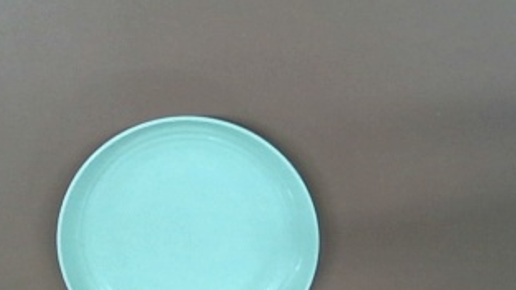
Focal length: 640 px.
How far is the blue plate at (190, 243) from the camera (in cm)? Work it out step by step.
Physical size: about 19.8 cm
Edge pixels: (58, 240), (318, 240)
Size in the image = 318 - 58 = 260 px
Depth = focal length * physical size / size in the image = 640 * 19.8 / 260 = 48.7 cm
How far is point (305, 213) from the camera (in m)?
0.484
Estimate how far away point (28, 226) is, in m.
0.508
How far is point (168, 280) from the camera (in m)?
0.514
